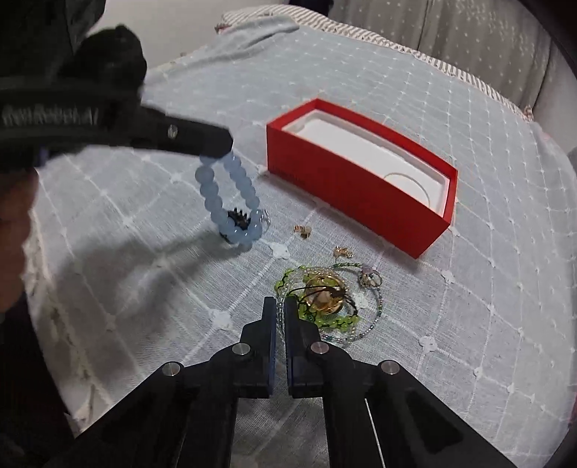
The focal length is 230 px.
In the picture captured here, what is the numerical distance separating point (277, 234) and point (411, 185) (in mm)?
128

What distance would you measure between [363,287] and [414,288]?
4.6 centimetres

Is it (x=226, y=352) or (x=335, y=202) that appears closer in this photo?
(x=226, y=352)

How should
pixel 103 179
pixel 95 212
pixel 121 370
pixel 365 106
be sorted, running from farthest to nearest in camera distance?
pixel 365 106 > pixel 103 179 > pixel 95 212 > pixel 121 370

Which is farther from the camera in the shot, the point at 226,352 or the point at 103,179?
the point at 103,179

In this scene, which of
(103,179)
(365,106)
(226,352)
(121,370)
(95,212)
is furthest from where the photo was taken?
(365,106)

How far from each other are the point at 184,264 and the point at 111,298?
0.225 feet

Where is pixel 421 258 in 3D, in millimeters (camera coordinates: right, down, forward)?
(121, 20, 180)

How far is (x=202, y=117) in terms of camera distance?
300mm

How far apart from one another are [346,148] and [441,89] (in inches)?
25.27

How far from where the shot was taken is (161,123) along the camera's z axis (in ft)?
0.206

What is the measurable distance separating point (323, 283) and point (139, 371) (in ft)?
0.455

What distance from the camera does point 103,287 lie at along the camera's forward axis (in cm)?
13.4

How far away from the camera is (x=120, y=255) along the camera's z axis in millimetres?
153

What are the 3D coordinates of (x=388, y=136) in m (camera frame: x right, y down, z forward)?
(0.107, -0.104, 0.210)

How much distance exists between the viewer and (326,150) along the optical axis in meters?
0.169

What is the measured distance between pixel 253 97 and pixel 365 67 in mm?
491

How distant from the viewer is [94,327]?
114mm

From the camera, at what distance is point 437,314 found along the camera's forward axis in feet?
0.479

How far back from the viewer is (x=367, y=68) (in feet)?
1.861

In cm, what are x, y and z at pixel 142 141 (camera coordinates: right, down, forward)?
(-5.0, -3.3, 6.2)

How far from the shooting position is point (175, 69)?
19.20 inches

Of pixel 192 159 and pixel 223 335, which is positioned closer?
pixel 223 335
